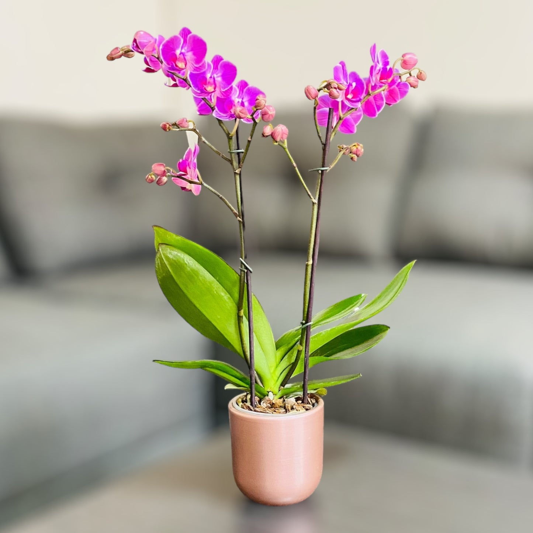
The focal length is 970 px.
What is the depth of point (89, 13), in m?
3.378
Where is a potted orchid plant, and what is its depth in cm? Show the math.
Pixel: (232, 290)
Endpoints: (232, 63), (283, 504)
Size in the image = √((283 − 232)² + (504 − 63)²) = 444 px
Actual size ≈ 49.3 cm
Distance = focal length × actual size / size in the image = 970 × 49.3 / 444 = 107.7 cm
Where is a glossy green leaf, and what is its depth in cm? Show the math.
Pixel: (227, 284)
Endpoints: (158, 226), (275, 365)
Size in the image = √((275 − 158)² + (365 − 226)²) = 182 px
Actual size ≈ 20.8 cm
Distance = focal length × actual size / size in the image = 970 × 20.8 / 182 = 110.9 cm
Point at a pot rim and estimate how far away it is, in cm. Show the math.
Pixel: (275, 414)
Endpoints: (227, 409), (323, 407)
Size in the image = √((323 − 227)² + (409 − 407)²) = 96 px
Actual size ≈ 10.7 cm
Distance = focal length × actual size / size in the image = 970 × 10.7 / 96 = 108.1 cm
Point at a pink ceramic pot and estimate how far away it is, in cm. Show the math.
Pixel: (277, 453)
Endpoints: (238, 396), (299, 500)
Size in the image = √((299 − 238)² + (500 − 396)²) = 121 px
Actual size ≈ 13.4 cm
Distance = focal length × actual size / size in the image = 970 × 13.4 / 121 = 107.4 cm
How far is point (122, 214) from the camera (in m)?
2.557
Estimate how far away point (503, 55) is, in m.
2.903
